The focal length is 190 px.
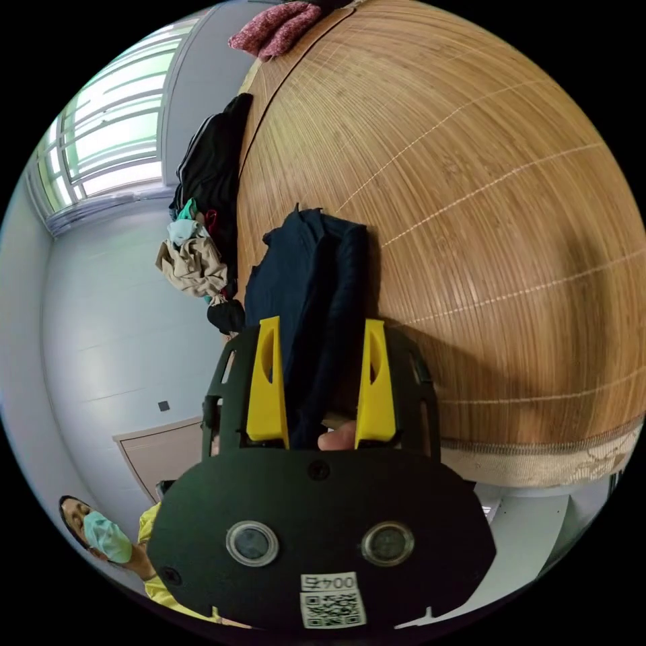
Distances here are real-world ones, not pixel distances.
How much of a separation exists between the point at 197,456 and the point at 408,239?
2.598 m

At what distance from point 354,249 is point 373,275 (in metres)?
0.032

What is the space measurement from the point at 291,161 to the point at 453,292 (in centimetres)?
35.7

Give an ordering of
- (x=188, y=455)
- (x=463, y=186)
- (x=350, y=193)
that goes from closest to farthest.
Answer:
1. (x=463, y=186)
2. (x=350, y=193)
3. (x=188, y=455)

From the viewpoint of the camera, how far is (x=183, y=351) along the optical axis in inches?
69.08

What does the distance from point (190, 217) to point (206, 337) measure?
5.320ft

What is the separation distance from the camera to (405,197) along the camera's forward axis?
0.133m

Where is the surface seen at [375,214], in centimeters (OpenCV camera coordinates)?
(5.5, -11.3, 16.5)

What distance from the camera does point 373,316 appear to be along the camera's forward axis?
0.192 metres

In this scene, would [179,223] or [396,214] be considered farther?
[179,223]

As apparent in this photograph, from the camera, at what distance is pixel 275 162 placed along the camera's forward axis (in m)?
0.318

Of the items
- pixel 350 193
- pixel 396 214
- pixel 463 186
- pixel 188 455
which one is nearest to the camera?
pixel 463 186

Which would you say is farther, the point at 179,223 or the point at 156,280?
the point at 156,280

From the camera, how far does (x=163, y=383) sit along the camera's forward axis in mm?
1581

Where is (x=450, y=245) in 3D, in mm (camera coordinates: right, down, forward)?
(98, -62, 114)

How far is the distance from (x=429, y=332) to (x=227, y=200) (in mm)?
817

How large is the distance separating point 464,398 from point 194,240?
35.97 inches

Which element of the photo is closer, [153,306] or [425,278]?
[425,278]

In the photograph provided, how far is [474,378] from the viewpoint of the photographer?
4.42 inches

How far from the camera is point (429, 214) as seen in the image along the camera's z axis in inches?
4.75

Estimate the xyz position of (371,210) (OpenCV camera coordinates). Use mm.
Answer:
(52, -120, 167)

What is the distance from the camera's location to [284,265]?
0.972 feet

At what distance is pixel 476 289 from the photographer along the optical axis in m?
0.105
